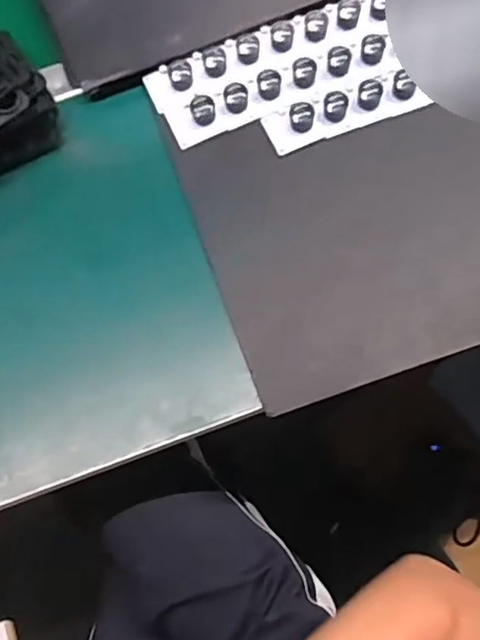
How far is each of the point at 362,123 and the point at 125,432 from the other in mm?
348

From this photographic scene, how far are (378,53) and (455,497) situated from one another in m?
0.66

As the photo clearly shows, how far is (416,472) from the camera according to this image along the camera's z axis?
92.8 cm

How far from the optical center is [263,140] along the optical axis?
22.38 inches

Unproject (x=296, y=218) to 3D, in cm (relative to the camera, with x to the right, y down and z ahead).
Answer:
(5.1, -8.2, 53.9)

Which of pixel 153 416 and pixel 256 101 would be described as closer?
pixel 153 416

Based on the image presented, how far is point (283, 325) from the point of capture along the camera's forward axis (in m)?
0.50

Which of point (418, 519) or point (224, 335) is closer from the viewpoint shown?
point (224, 335)

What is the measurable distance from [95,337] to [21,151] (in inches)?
7.33

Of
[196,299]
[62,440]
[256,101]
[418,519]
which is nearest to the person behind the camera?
[62,440]

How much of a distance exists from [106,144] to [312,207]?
19.9 cm

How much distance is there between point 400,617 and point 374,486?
61.8 cm

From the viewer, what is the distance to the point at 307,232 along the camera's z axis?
1.751 ft

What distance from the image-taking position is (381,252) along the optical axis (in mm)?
523

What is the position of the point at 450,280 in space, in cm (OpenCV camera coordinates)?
(18.3, -2.8, 51.2)

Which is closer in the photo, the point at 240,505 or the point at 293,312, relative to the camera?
the point at 293,312

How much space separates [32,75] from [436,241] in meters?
0.38

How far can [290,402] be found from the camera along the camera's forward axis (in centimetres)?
46.8

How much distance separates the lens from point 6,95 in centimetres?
53.7

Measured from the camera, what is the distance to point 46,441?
474mm

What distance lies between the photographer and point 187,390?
1.595ft

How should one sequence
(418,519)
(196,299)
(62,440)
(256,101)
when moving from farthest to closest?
(418,519) > (256,101) > (196,299) > (62,440)

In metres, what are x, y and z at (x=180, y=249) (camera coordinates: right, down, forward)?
(-0.052, -0.055, 0.539)
